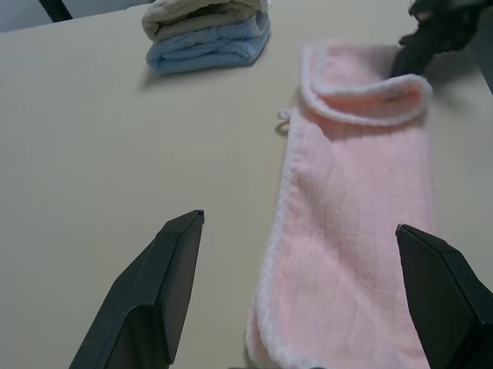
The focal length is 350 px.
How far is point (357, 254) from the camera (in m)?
0.221
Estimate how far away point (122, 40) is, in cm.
60.3
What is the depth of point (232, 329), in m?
0.212
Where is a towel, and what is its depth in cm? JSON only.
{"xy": [330, 305], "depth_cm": 20.0}
